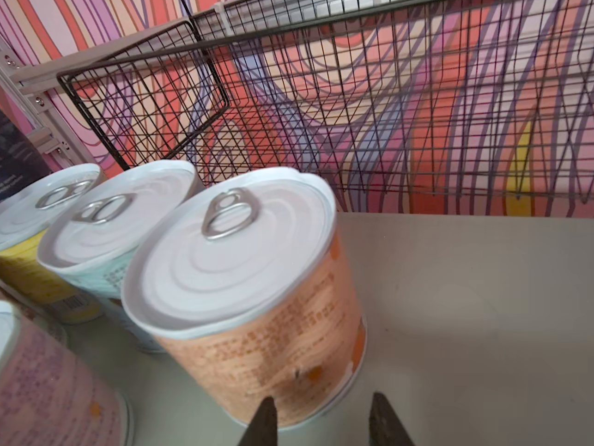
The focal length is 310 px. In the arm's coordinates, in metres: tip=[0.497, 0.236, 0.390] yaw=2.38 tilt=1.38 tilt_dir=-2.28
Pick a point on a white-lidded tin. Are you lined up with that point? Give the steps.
White-lidded tin: pixel (239, 288)
Going straight down, the gripper lands at: (331, 445)
Offset right in the picture ≈ -0.012 m
Offset up in the picture ≈ 0.017 m
Picture right, in the arm's axes = (cos(yaw), sin(yaw)) = (cos(2.38), sin(2.38)) = (-0.724, 0.690)
Picture up, in the arm's axes = (-sin(yaw), cos(yaw)) = (-0.690, -0.724)
Move = offset right × picture right + offset up × picture up = -0.012 × (-0.724, 0.690) + 0.017 × (-0.690, -0.724) = (-0.003, -0.021) m
Target = tip + move = (0.497, 0.236) + (-0.003, -0.021) = (0.494, 0.215) m
Distance to move = √((-0.003)² + (-0.021)²) = 0.021 m
Lined up (within 0.02 m)? 0.021 ≥ 0.02, so no
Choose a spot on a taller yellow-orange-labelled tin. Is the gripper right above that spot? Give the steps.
Taller yellow-orange-labelled tin: pixel (1, 238)
Going straight down, the gripper lands at: (331, 445)
Offset right in the picture ≈ -0.161 m
Offset up in the picture ≈ 0.086 m
Picture right, in the arm's axes = (cos(yaw), sin(yaw)) = (cos(2.38), sin(2.38)) = (-0.724, 0.690)
Picture up, in the arm's axes = (-sin(yaw), cos(yaw)) = (-0.690, -0.724)
Move = offset right × picture right + offset up × picture up = -0.161 × (-0.724, 0.690) + 0.086 × (-0.690, -0.724) = (0.057, -0.173) m
Target = tip + move = (0.497, 0.236) + (0.057, -0.173) = (0.554, 0.063) m
Distance to move = √(0.057² + (-0.173)²) = 0.182 m
Lined up (within 0.02 m)? 0.182 ≥ 0.02, so no
